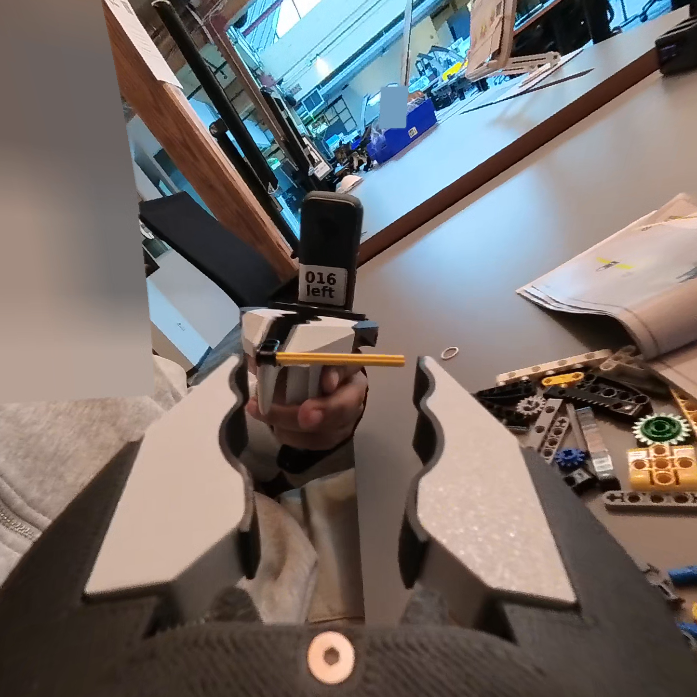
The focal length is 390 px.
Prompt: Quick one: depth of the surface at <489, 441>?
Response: I'd say 91 mm.

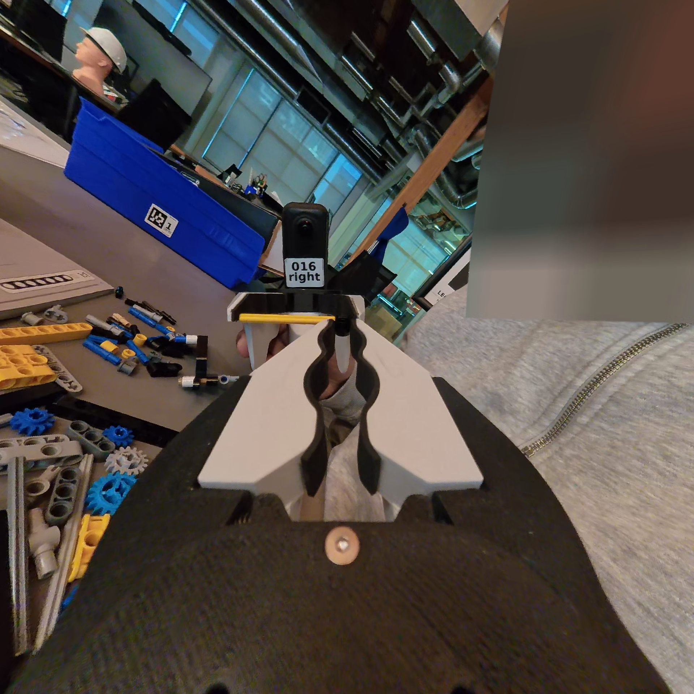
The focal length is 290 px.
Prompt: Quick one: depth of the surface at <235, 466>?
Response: I'd say 67 mm.

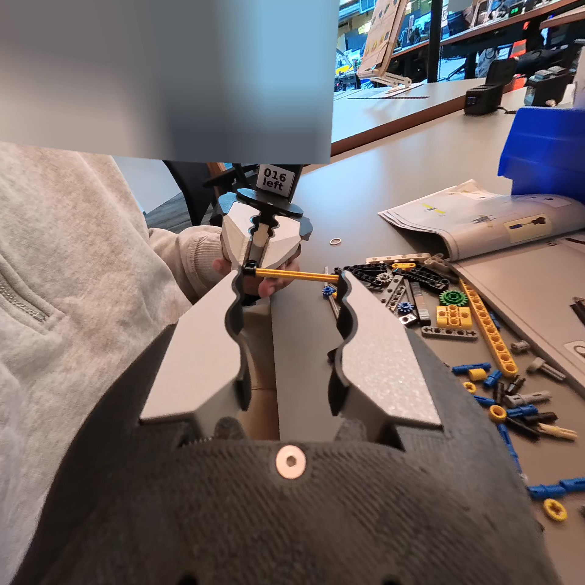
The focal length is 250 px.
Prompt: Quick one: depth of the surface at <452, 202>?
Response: I'd say 342 mm.

